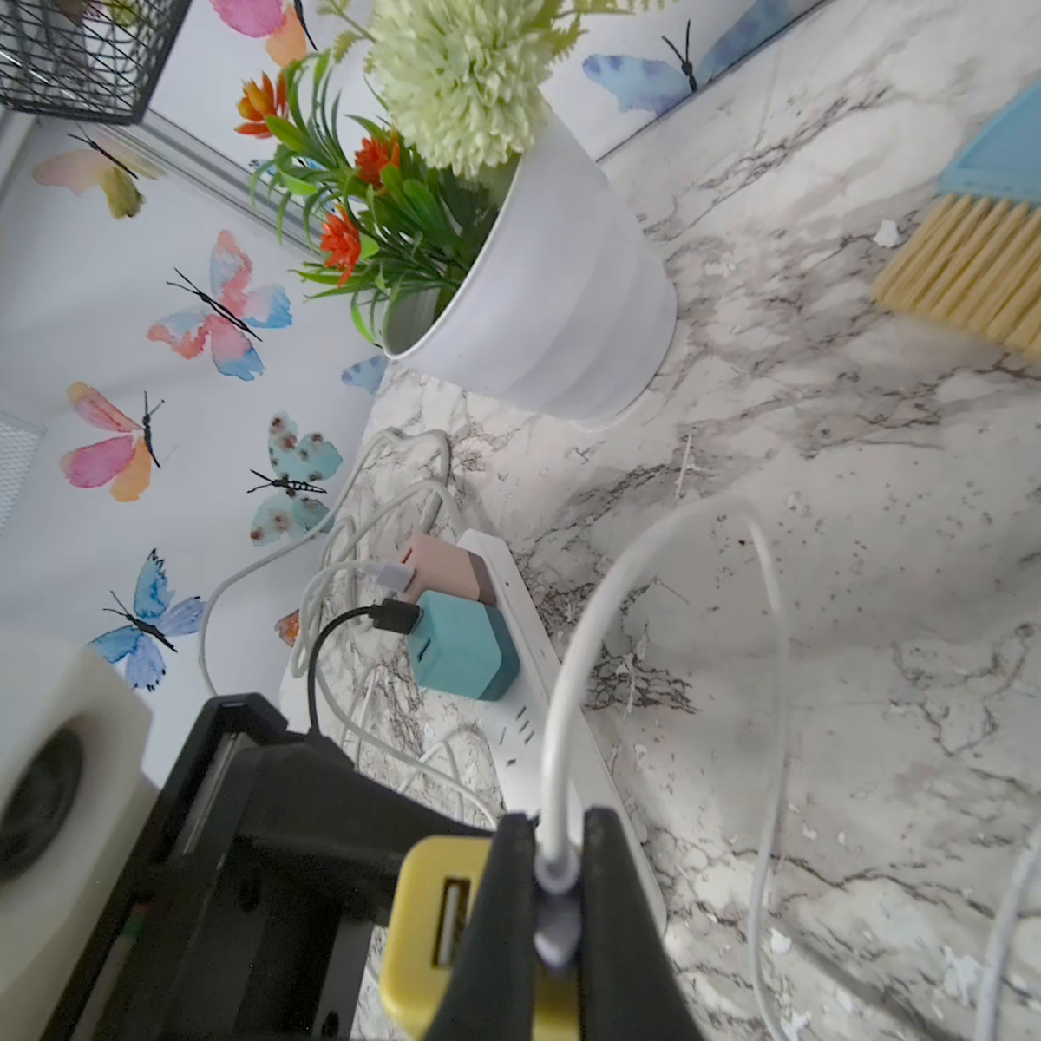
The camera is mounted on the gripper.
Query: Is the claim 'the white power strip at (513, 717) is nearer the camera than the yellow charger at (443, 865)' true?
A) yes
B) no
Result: B) no
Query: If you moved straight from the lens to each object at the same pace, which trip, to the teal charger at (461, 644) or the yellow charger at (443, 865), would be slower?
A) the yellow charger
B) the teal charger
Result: B) the teal charger
